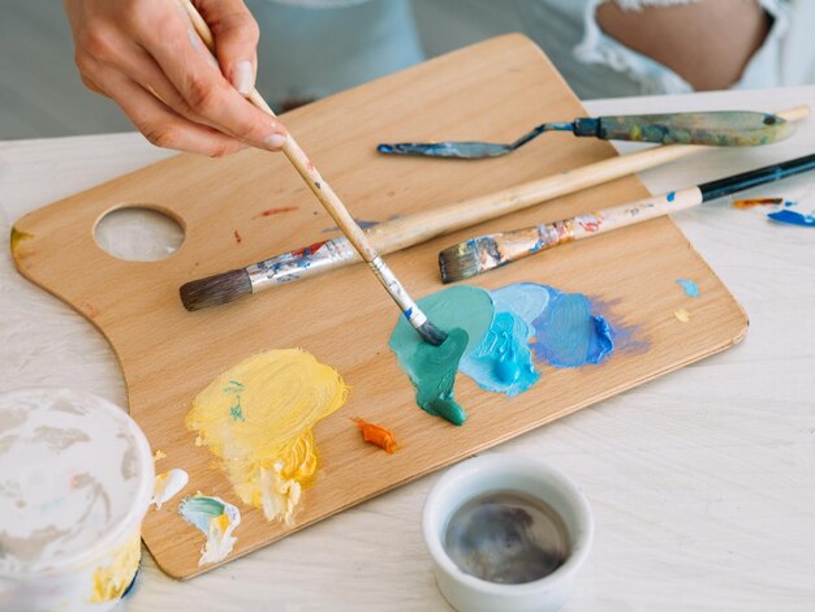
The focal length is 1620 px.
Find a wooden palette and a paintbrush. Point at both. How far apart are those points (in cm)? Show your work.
Wooden palette: pixel (353, 296), depth ≈ 81.6 cm
Paintbrush: pixel (426, 225), depth ≈ 83.2 cm
Difference across the image ≈ 5.2 cm
Depth difference = 83.2 − 81.6 = 1.6 cm
Distance = √(difference across the image² + depth difference²) = √(5.2² + 1.6²) = 5.4 cm
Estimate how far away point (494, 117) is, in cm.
90.9
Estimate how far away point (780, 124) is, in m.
0.882
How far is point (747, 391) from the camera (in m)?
0.779
